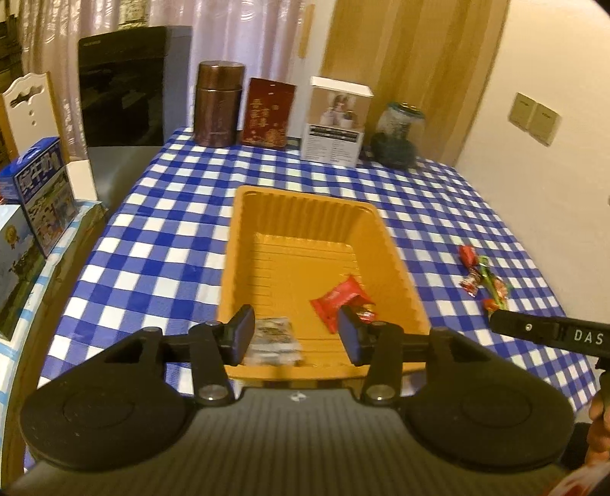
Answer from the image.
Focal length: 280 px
In terms of distance to the camera, between the red snack packet at (339, 296) and the white box at (337, 120) the larger belongs to the white box.
In this photo, of the red box at (270, 111) and the orange plastic tray at (317, 214), the more distant one is the red box.
Measured from the camera, the closer of the point at (69, 322) and the black appliance at (130, 84) is the point at (69, 322).
From the viewpoint of this photo, the brown canister at (218, 103) is 22 in away.
